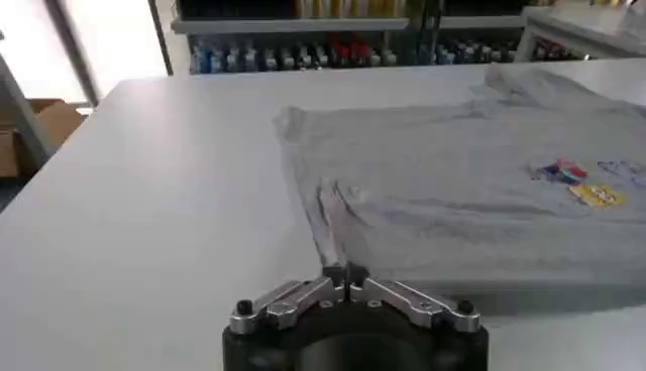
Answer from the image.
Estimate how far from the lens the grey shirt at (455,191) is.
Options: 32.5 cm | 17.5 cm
32.5 cm
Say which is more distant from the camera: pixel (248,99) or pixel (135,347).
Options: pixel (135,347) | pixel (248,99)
pixel (248,99)
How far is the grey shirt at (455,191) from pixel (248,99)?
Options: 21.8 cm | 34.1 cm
34.1 cm
